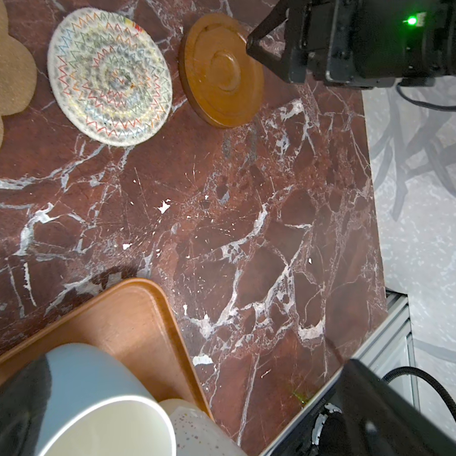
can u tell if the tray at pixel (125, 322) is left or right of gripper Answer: I'd say left.
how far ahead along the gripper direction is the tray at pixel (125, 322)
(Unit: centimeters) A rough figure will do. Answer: The tray at pixel (125, 322) is 13 cm ahead.
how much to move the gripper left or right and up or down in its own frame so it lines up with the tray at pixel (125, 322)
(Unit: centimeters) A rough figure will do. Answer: Go 6 cm left and 12 cm down.
